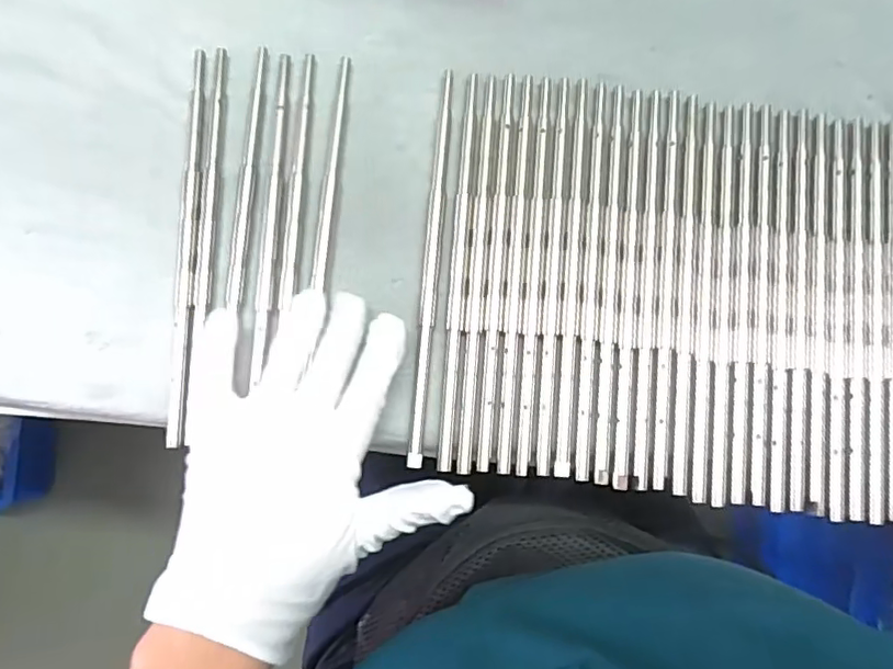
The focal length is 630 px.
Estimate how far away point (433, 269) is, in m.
0.330
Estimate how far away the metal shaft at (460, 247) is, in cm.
33.2
